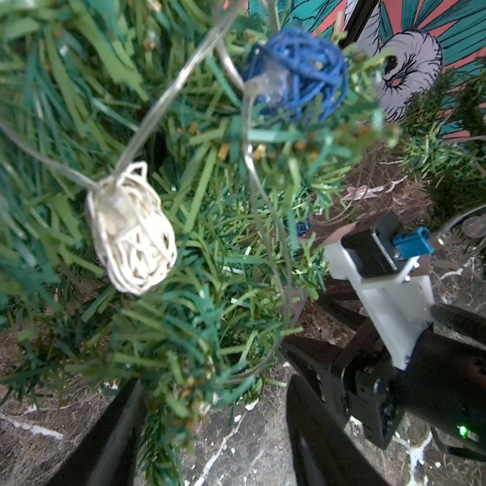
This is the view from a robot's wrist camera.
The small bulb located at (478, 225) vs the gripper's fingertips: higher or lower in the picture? The small bulb located at (478, 225) is higher in the picture.
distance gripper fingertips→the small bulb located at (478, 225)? Distance is 265 mm.
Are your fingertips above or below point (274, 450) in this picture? The fingertips appear above point (274, 450) in the picture.
